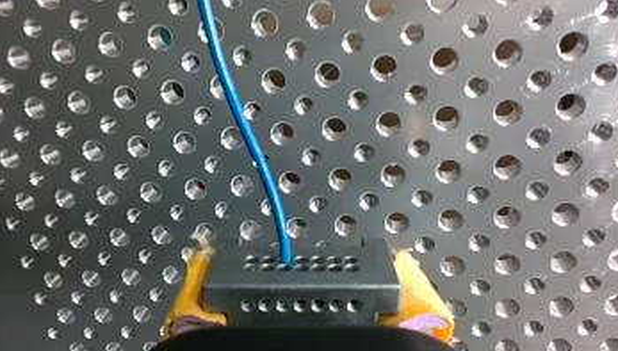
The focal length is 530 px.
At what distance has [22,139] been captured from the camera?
0.735ft

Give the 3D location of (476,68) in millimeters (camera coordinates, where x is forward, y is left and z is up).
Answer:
(187, -57, 36)

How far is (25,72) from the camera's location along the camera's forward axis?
212mm

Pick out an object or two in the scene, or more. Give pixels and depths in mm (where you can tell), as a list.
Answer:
- black connector [300, 284]: 116 mm
- blue cable [257, 148]

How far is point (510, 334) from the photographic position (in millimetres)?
222

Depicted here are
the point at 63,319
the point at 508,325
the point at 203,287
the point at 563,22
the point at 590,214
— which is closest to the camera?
the point at 203,287

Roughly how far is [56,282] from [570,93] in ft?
0.756

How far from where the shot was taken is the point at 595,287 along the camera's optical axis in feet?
0.688

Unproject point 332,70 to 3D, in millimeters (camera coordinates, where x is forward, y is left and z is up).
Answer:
(198, -8, 38)

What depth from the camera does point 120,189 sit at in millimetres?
224

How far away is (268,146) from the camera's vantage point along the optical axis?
208 millimetres

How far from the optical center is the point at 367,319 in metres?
0.118

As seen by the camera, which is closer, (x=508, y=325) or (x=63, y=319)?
(x=508, y=325)

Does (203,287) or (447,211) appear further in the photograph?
(447,211)

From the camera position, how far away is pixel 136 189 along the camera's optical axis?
22.3 centimetres

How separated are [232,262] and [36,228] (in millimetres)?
154

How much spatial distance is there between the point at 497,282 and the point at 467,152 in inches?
2.22

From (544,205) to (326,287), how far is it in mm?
119
